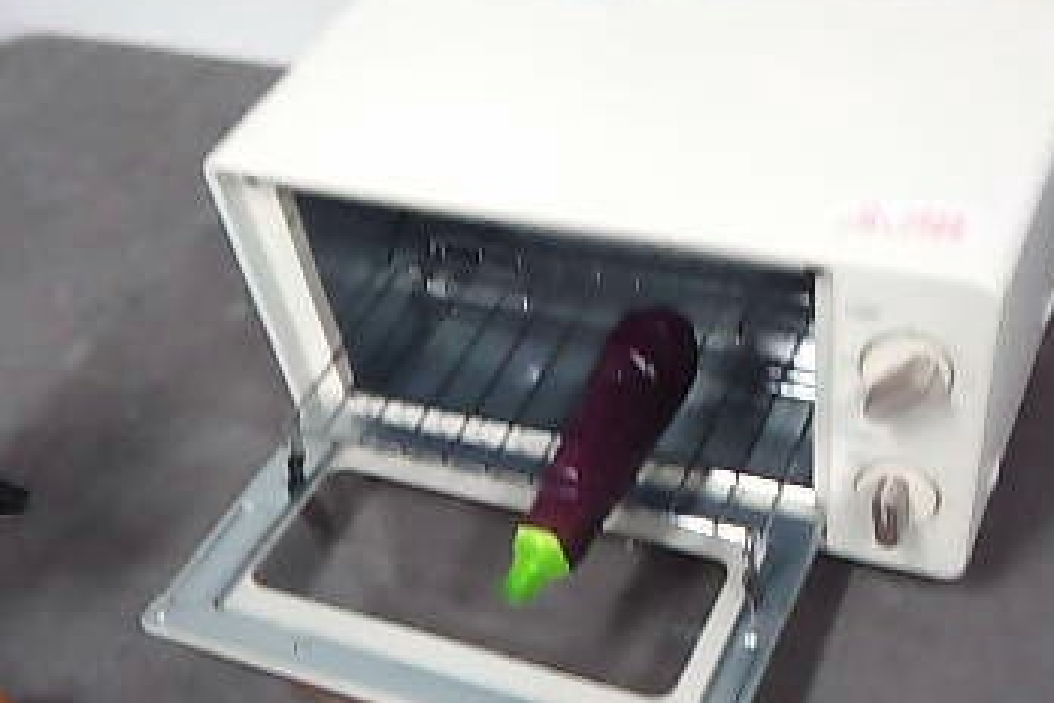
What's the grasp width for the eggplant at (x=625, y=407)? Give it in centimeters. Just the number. 4
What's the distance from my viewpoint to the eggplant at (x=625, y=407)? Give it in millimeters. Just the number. 606
